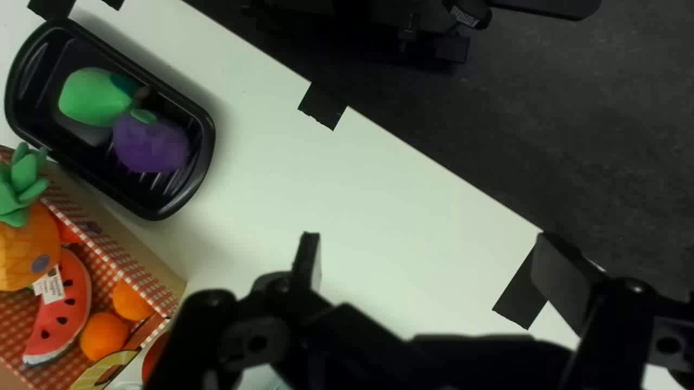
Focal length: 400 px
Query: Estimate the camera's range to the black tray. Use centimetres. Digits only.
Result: 47.5
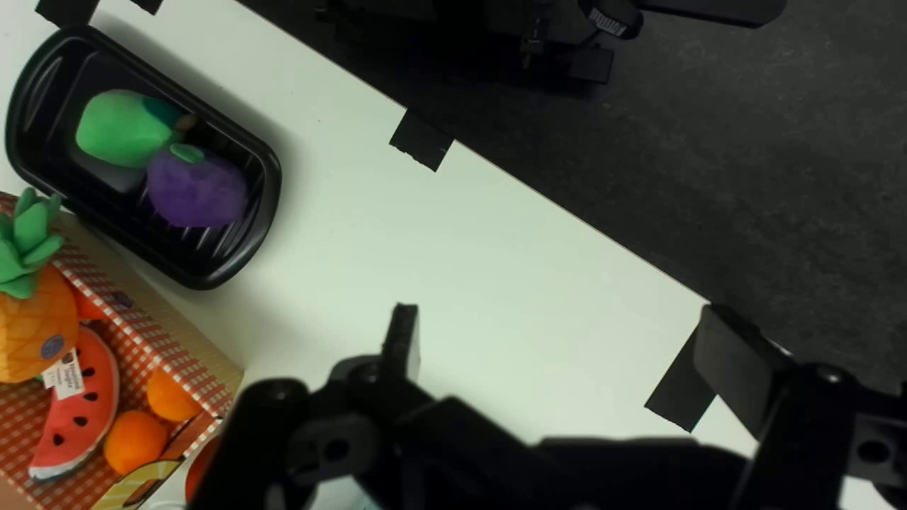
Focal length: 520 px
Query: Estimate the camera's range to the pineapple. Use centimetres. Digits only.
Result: 39.9
